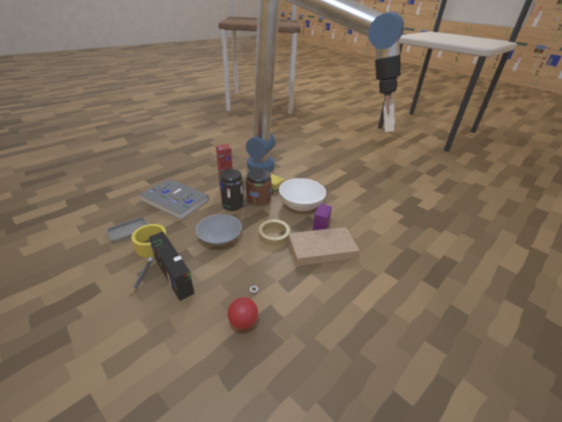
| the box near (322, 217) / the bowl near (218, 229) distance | 327 mm |
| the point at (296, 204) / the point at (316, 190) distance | 146 mm |
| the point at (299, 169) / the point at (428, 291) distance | 711 mm |
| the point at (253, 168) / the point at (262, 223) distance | 367 mm |
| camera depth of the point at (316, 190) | 1128 mm |
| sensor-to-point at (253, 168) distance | 1269 mm |
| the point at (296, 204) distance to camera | 1018 mm |
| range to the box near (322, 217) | 946 mm |
